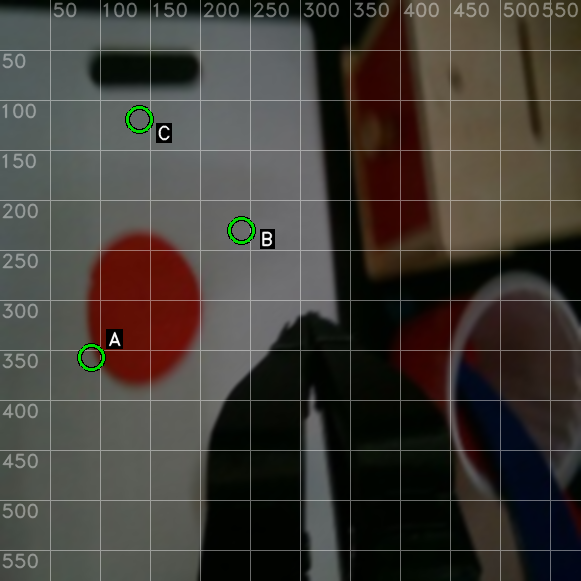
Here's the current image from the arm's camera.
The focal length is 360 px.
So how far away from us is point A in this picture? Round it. 0.25 m
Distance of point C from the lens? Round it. 0.27 m
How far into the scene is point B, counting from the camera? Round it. 0.28 m
